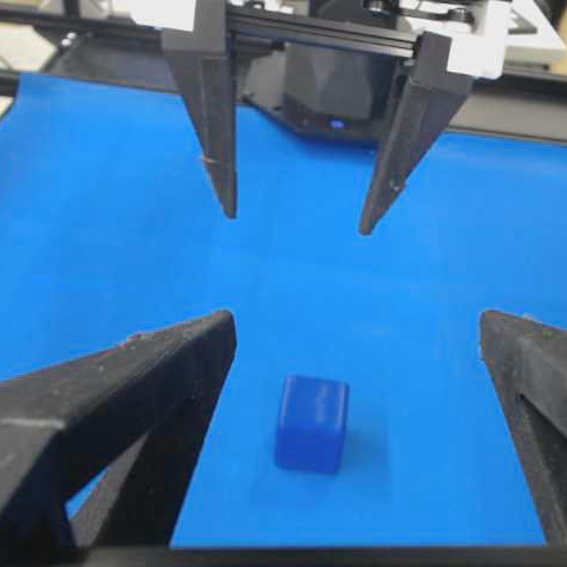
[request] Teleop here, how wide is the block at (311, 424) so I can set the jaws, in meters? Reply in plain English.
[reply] The true width of the block at (311, 424) is 0.037 m.
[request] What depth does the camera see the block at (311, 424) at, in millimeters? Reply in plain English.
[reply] The camera sees the block at (311, 424) at a depth of 422 mm.
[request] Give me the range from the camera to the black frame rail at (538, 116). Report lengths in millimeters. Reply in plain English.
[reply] From where the picture was taken, the black frame rail at (538, 116) is about 824 mm away.
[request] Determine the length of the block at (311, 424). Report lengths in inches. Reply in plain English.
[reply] The longest measurement of the block at (311, 424) is around 2.1 in.
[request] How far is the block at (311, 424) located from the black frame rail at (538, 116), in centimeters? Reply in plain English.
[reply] Measured point to point, the block at (311, 424) and the black frame rail at (538, 116) are 52.6 cm apart.
